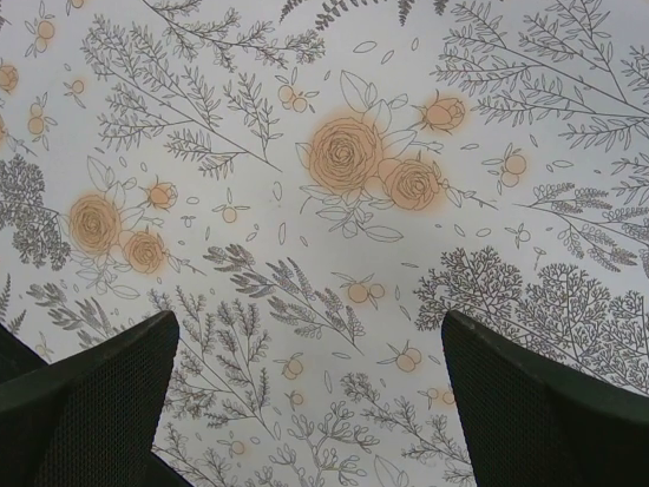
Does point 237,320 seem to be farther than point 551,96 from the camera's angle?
Yes

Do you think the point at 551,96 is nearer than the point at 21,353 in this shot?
Yes

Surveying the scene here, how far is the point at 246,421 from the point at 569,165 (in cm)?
23.4

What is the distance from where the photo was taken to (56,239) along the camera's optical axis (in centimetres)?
30.9

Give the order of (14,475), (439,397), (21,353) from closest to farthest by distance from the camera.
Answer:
(14,475)
(439,397)
(21,353)

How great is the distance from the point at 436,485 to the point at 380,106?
215 mm

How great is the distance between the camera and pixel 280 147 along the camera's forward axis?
267mm

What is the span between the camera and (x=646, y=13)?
0.220 meters

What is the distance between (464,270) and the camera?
249mm

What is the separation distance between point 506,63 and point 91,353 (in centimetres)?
22.7

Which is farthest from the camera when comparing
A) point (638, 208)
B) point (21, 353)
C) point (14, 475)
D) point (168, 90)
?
point (21, 353)

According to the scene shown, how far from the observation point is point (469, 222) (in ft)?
0.807

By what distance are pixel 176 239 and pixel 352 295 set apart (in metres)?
0.115

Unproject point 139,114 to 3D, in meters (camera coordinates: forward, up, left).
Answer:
(0.286, 0.079, 0.114)

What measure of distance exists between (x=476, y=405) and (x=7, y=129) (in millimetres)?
341

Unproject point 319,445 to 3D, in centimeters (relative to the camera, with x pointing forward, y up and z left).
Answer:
(27.7, -12.3, 0.3)

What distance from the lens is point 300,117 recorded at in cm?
26.2

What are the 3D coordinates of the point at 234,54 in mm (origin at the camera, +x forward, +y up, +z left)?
(268, 108, 52)

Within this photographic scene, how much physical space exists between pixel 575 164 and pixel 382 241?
102 mm

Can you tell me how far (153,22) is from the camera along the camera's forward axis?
0.913 feet

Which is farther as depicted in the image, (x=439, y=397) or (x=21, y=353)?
(x=21, y=353)

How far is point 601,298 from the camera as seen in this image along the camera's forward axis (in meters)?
0.234

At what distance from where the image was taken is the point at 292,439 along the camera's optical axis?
28.1 cm
